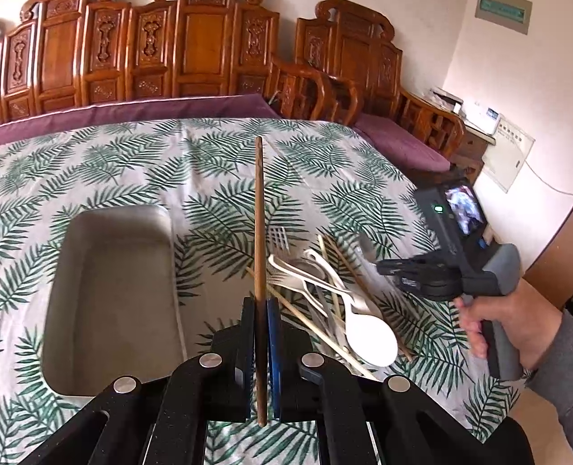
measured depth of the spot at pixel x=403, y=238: 43.5 centimeters
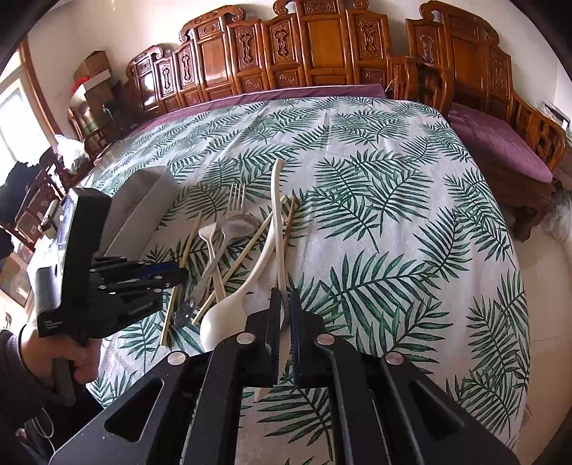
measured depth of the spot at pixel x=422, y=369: 14.1 centimeters
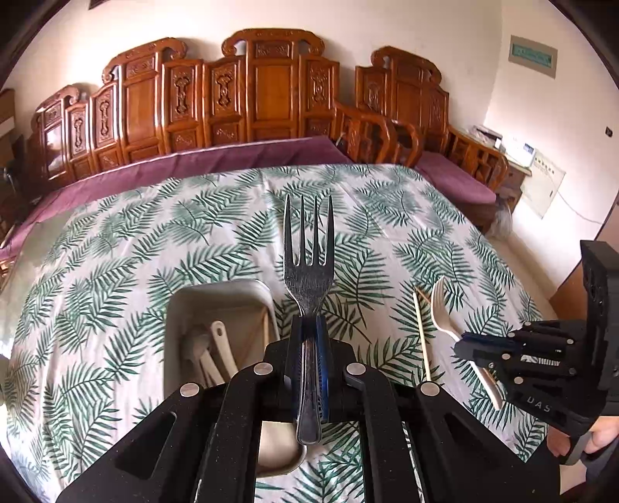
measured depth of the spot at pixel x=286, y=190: 51.9 centimeters
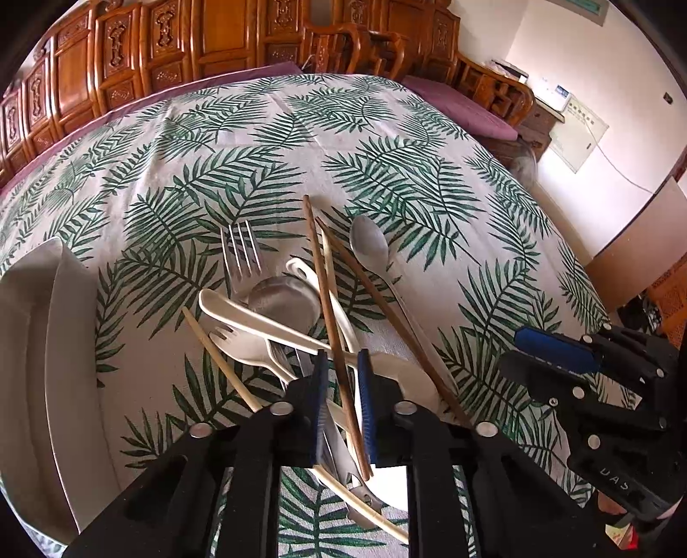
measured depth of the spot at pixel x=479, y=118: 72.2 centimeters
